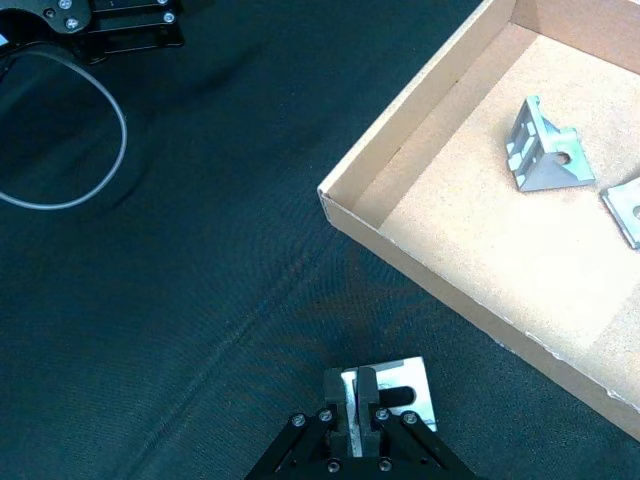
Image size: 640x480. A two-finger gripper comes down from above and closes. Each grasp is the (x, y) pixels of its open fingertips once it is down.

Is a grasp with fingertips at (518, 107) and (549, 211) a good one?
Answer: Yes

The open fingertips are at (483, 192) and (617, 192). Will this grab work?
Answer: No

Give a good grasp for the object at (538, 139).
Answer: [[469, 155], [602, 153]]

